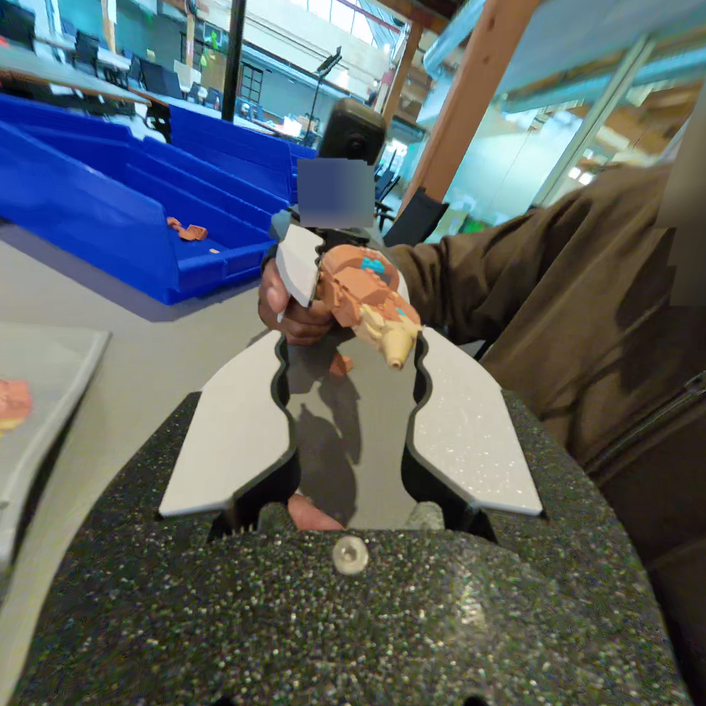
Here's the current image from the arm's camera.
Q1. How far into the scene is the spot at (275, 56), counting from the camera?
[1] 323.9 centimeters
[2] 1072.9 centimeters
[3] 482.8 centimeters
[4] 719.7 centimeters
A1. 3

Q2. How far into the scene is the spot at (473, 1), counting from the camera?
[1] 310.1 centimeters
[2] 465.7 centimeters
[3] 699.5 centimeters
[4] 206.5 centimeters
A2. 1

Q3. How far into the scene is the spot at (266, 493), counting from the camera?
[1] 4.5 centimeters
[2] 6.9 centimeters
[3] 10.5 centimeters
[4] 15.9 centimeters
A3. 2

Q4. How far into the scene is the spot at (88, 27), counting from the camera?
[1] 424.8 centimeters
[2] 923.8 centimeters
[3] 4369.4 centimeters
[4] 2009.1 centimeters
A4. 1

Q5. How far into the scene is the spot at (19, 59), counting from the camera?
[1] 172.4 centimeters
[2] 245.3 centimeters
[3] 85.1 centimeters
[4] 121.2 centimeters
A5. 1

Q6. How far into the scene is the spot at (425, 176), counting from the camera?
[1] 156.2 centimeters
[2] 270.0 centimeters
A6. 1

